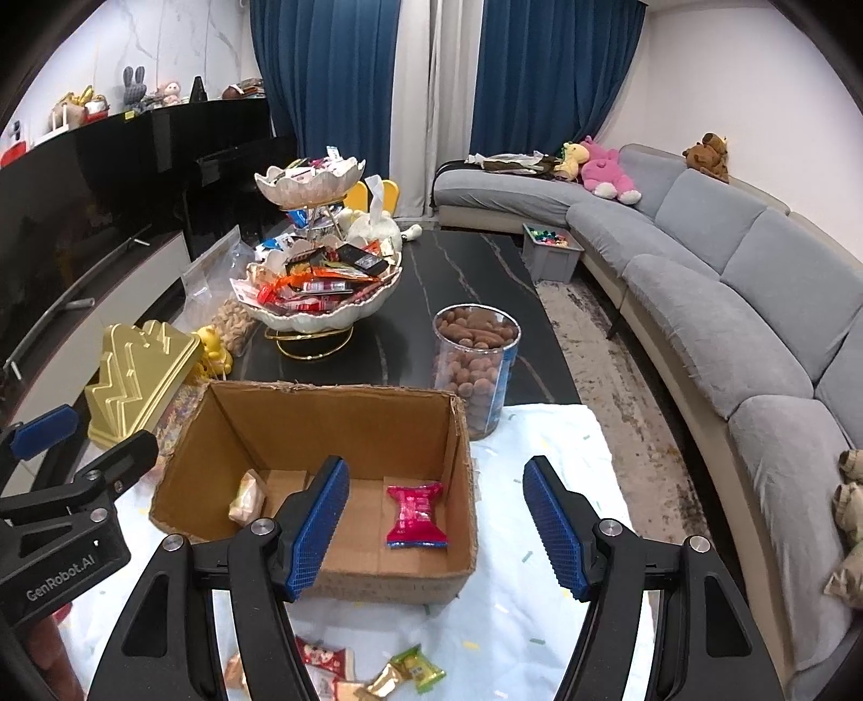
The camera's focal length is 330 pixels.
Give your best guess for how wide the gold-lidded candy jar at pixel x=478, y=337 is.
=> 3.4 inches
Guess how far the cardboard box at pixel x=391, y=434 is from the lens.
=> 11.8 inches
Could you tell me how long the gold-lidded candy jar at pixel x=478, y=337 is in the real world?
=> 6.6 inches
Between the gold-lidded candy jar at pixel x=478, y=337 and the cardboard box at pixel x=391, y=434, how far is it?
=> 6.3 inches
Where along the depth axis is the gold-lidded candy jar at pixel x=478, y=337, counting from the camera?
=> 15.2 inches
